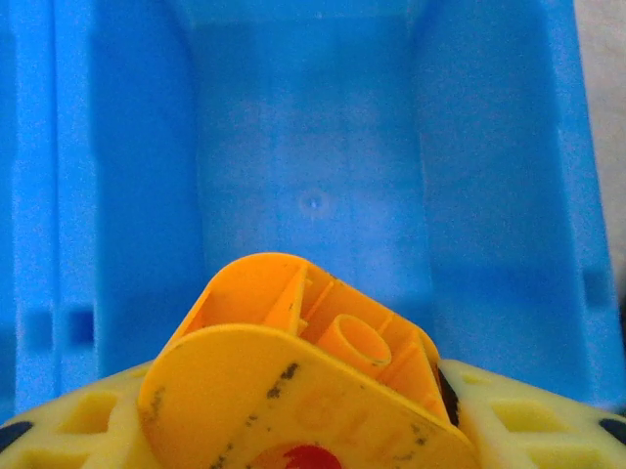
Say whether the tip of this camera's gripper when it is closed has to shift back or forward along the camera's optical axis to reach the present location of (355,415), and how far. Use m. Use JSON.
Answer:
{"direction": "back", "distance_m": 0.035}

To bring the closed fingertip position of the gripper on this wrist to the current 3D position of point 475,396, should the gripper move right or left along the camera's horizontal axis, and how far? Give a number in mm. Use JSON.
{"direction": "right", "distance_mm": 29}

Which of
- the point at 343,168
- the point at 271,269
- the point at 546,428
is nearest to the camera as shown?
the point at 546,428

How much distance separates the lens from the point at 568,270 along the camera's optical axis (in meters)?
0.11

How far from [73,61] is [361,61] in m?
0.16

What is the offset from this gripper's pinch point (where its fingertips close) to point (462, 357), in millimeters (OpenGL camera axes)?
(71, -22, -86)

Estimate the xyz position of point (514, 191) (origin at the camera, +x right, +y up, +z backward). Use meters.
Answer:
(0.072, 0.016, -0.133)

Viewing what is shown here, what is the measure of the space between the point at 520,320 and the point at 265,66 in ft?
0.60

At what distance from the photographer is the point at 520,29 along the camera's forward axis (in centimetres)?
12.5

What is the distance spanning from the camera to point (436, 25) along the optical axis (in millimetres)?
188

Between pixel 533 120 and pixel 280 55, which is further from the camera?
pixel 280 55

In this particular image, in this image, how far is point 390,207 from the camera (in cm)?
21.7

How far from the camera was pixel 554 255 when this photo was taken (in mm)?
115

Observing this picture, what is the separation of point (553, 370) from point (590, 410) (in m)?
0.06

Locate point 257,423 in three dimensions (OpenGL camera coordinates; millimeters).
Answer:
(-8, -29, -58)

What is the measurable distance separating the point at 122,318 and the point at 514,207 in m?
0.13

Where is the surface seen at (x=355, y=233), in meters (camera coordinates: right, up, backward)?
(0.026, 0.002, -0.215)

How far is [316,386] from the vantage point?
0.185 feet

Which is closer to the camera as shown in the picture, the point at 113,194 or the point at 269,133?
the point at 113,194

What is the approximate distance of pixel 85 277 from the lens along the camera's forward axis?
102mm

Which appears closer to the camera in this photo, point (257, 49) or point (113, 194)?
point (113, 194)

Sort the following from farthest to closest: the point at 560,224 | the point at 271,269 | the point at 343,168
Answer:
the point at 343,168
the point at 560,224
the point at 271,269

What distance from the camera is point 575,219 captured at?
0.11 metres

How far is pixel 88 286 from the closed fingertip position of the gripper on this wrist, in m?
0.07

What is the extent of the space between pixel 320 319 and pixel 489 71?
0.387ft

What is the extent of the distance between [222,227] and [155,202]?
68mm

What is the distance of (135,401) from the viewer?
2.58 inches
